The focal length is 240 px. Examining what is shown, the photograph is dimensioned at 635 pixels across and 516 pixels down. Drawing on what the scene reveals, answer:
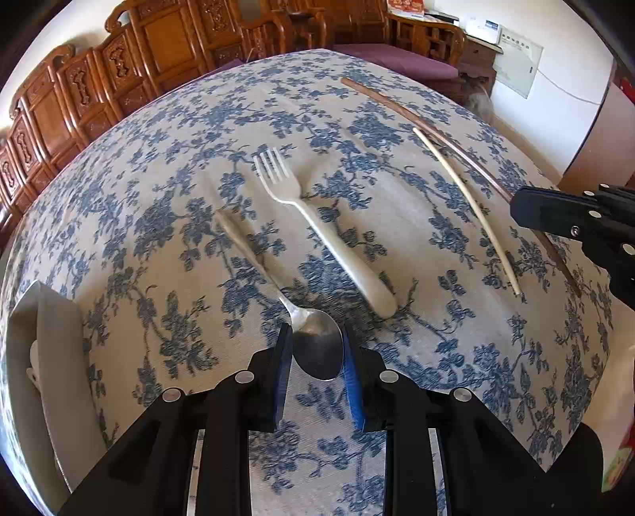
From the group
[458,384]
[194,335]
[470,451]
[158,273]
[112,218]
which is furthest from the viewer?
[112,218]

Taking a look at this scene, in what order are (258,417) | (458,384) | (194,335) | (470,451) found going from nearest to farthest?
(470,451) < (258,417) < (458,384) < (194,335)

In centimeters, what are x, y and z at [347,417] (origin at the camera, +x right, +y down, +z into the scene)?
(1.5, 7.6, 10.9)

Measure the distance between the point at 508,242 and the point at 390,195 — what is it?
106mm

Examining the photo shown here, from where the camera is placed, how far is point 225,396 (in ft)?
0.217

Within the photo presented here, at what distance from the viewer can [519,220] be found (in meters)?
0.092

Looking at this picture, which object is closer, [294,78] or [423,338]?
[423,338]

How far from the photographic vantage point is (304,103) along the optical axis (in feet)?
0.845

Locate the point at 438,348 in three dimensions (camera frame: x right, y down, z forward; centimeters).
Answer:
(6.9, 4.4, 12.2)

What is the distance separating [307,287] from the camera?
144 mm

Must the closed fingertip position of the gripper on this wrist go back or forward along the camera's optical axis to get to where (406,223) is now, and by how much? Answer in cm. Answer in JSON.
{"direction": "forward", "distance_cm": 3.1}

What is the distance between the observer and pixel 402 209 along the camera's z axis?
0.549 ft

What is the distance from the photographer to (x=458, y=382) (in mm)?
111

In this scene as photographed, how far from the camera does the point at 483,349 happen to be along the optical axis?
0.385 feet

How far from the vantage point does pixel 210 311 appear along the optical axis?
0.460 feet

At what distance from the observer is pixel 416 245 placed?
15.2 centimetres

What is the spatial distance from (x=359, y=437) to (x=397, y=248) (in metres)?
0.116

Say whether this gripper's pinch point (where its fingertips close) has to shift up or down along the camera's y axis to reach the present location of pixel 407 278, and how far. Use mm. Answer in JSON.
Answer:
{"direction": "up", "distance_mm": 29}

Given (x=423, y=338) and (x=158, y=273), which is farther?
(x=158, y=273)

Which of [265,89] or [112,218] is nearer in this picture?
[112,218]

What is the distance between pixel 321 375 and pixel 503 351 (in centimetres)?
11.5

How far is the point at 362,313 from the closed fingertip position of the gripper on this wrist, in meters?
0.028

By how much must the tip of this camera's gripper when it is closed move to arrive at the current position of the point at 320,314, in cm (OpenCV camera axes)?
(0.2, -1.0, 0.0)

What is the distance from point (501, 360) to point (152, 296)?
0.786ft

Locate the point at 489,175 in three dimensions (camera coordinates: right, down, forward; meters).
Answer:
(0.092, -0.051, 0.100)

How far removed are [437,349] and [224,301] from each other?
13.0 centimetres

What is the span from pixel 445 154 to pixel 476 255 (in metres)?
0.120
